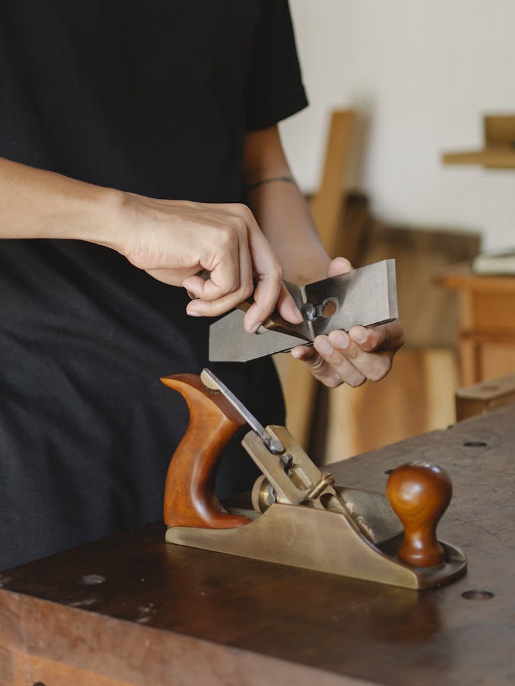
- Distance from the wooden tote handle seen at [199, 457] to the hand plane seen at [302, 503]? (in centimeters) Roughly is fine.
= 9
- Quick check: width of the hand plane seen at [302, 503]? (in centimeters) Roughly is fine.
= 7
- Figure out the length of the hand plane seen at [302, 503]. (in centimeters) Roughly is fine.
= 22
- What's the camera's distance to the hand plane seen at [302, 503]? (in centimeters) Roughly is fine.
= 105
